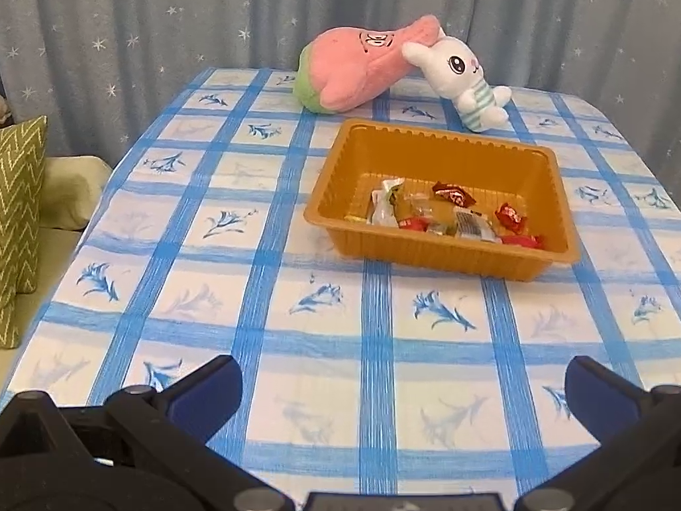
Question: Hey, can you tell me if the orange tray near [497, 171] is narrower than 40 cm?
A. Yes
B. No
Answer: A. Yes

Question: Relative to the pink plush near [350, 63], is the orange tray near [497, 171] on the left or the right in the image?
A. left
B. right
Answer: B. right

Question: If the robot picked up the white bunny plush near [449, 63] and carried it over to the orange tray near [497, 171], would it move up or down in the image?
A. down
B. up
Answer: A. down

Question: Compared with the orange tray near [497, 171], is the pink plush near [350, 63] down or up in the picture?
A. down
B. up
Answer: B. up

